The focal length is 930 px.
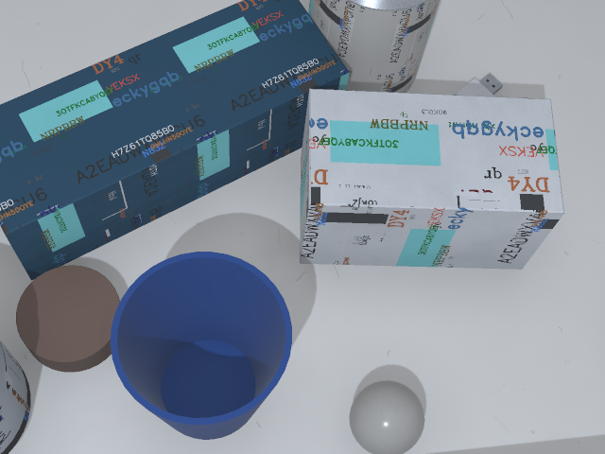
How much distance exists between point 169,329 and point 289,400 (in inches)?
3.08

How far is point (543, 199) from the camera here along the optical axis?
0.481 metres

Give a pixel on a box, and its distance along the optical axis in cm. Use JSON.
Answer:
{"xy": [147, 129], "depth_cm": 50.1}

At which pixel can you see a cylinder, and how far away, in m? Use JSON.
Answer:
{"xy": [68, 318], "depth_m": 0.504}

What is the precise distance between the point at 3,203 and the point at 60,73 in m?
0.138

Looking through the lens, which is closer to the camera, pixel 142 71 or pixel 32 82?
pixel 142 71

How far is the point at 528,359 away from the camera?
1.743 ft

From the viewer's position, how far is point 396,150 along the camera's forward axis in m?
0.487

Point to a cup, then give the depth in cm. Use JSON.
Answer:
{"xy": [201, 341], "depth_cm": 52.0}

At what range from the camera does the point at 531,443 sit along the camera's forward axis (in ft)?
1.679

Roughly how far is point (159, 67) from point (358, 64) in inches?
4.50

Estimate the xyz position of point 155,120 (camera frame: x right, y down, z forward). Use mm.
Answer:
(-79, -57, 504)

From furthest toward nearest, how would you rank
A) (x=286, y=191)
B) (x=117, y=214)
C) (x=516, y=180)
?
(x=286, y=191) > (x=117, y=214) > (x=516, y=180)

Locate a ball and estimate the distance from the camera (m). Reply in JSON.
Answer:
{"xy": [387, 418], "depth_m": 0.473}

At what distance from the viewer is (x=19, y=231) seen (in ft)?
1.566

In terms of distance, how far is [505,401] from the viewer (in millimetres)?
520

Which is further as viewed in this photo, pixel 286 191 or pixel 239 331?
pixel 286 191

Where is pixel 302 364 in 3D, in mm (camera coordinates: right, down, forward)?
(0, 77, 522)

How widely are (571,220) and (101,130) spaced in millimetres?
284

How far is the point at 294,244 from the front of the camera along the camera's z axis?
1.809 feet

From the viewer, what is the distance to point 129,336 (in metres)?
0.444
